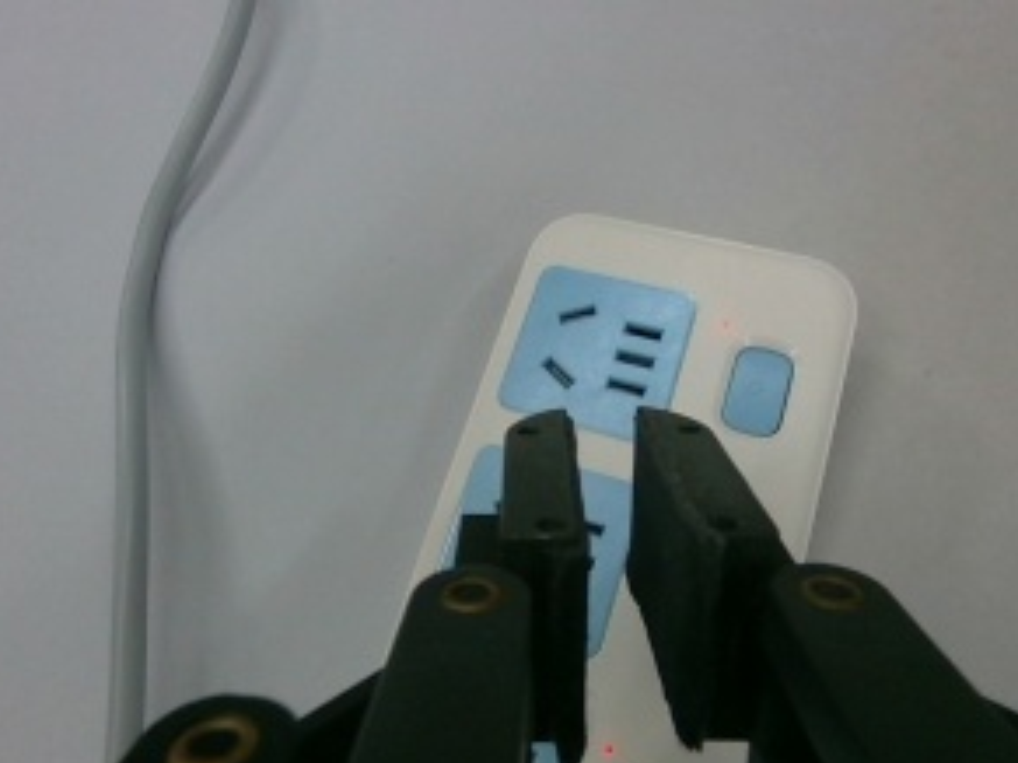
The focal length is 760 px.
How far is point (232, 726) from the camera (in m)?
0.059
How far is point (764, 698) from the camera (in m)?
0.074
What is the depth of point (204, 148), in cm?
23.2
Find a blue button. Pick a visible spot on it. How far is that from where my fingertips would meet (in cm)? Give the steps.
Where the fingertips would meet: pixel (607, 470), depth ≈ 11.4 cm
Blue button: pixel (760, 379), depth ≈ 15.4 cm
Ahead = object depth − fingertip depth = 15.4 − 11.4 = 4.0 cm
Right of the fingertips ≈ 3.5 cm
Down from the fingertips ≈ -1.6 cm
Distance = √(ahead² + right² + down²) = √(4.0² + 3.5² + (-1.6)²) = 5.6 cm
